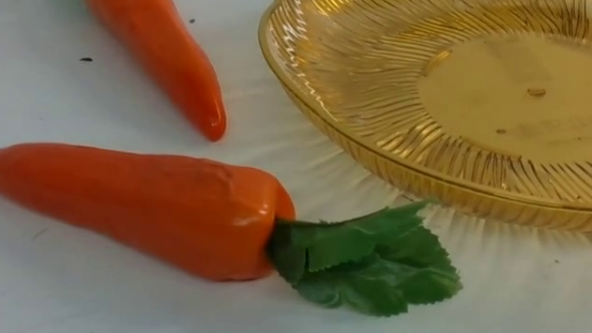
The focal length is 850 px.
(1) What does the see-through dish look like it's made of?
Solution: It seems to be made of clear, amber-tinted plastic or glass.
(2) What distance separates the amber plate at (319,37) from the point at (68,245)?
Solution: About 15.3 cm
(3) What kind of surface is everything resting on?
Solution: Everything rests on a plain, whitish surface with a few small dark specks.
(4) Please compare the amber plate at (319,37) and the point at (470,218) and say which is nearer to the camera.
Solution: The point at (470,218)
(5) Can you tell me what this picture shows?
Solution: Two orange carrots, at least one with green leaves and looking artificial, lie near a shiny amber dish with a ridged rim on a pale surface.
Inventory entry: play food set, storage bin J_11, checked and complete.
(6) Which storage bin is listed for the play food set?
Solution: Bin J_11
